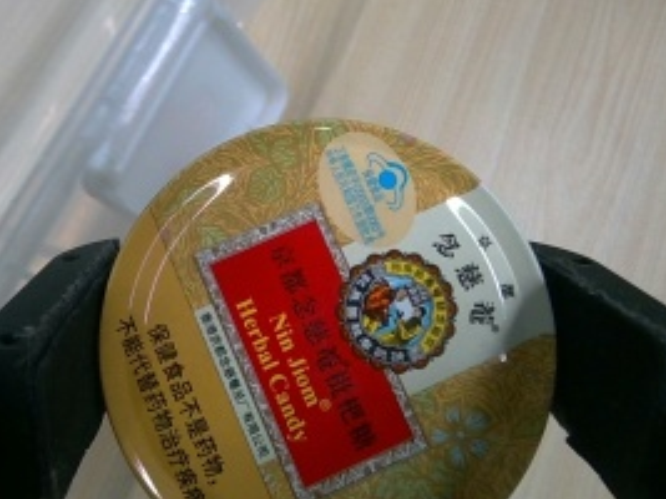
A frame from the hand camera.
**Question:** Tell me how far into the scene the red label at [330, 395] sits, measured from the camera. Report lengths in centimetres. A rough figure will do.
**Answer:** 8 cm

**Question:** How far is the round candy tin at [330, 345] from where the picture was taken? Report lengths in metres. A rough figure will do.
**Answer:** 0.08 m

